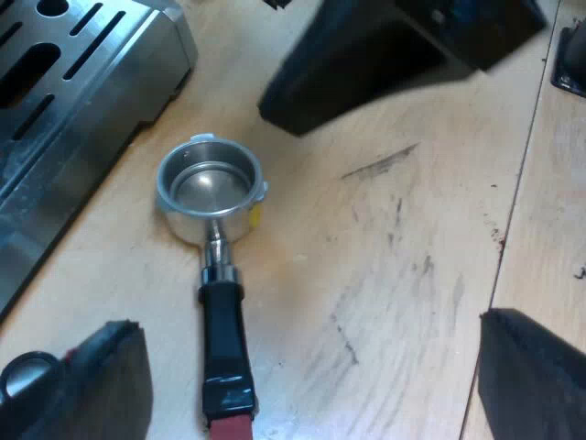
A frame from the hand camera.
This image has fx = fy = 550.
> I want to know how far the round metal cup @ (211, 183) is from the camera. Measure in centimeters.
34.6 centimeters
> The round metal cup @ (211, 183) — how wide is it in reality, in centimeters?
5.9 centimeters
